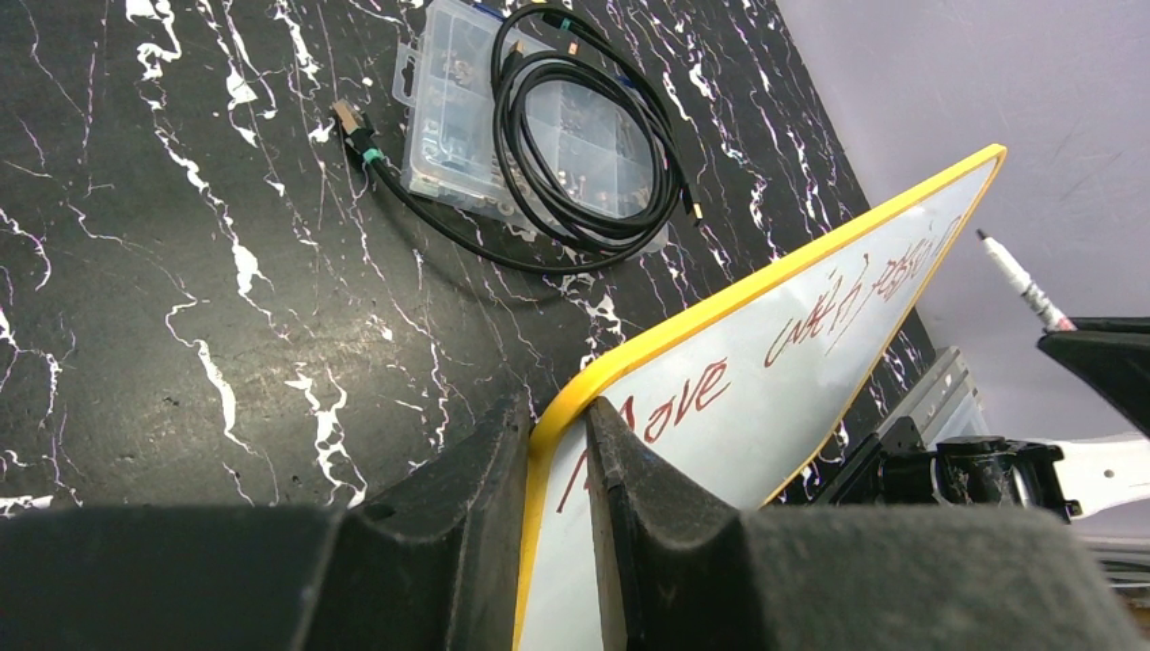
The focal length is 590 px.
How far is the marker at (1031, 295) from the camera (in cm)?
32.9
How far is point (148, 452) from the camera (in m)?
0.27
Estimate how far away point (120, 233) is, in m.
0.29
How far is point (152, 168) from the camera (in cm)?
30.2
